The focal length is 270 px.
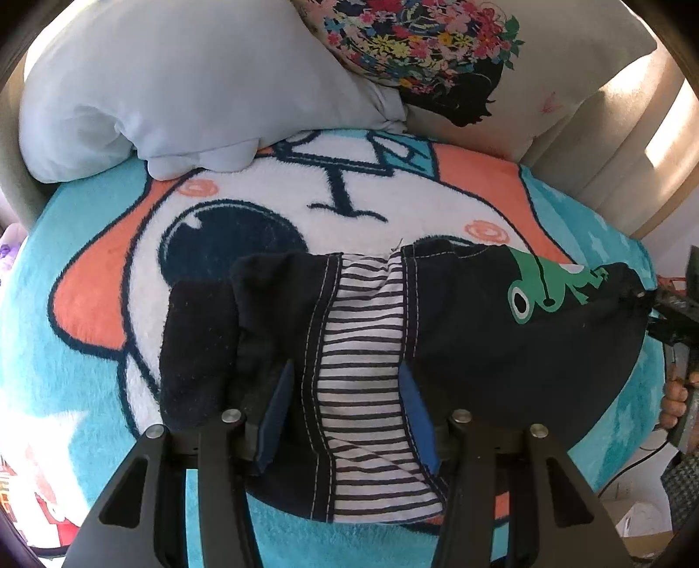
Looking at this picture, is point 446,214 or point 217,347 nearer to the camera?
point 217,347

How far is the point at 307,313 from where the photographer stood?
12.4 cm

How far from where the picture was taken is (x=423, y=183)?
8.62 inches

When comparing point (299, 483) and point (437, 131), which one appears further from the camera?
point (437, 131)

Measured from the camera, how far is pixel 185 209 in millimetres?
169

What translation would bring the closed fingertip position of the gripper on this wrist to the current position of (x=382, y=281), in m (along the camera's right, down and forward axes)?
(0.018, -0.041, 0.004)

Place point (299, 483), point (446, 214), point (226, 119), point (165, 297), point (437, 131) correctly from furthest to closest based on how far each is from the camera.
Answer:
point (437, 131) → point (446, 214) → point (226, 119) → point (165, 297) → point (299, 483)

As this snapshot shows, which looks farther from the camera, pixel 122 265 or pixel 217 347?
pixel 122 265

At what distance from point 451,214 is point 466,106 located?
11.2cm

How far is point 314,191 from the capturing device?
19.4 cm

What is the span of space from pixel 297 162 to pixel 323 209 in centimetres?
5.9

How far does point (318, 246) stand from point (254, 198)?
0.066 metres

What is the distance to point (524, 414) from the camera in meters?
0.119

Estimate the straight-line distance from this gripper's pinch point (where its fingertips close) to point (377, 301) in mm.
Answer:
34

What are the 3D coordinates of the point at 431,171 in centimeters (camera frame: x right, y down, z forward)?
(8.1, -11.6, 22.9)

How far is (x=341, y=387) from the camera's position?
11.6cm

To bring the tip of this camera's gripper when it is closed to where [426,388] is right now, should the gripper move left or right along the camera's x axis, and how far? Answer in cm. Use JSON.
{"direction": "right", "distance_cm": 2.9}

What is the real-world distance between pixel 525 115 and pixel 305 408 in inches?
12.16

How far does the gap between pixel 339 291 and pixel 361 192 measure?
0.353 feet

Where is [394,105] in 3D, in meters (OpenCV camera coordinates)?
(0.048, -0.190, 0.219)

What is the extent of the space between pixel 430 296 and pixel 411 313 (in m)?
0.014

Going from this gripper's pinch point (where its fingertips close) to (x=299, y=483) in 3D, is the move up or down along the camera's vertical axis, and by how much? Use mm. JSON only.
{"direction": "down", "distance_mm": 44}

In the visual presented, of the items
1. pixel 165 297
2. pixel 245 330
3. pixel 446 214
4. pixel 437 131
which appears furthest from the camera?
pixel 437 131

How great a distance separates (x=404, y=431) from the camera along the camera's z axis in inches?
4.32

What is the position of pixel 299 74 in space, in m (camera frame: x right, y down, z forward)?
(-0.038, -0.174, 0.158)

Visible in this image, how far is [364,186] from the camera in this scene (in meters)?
0.204

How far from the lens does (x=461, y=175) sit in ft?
0.774
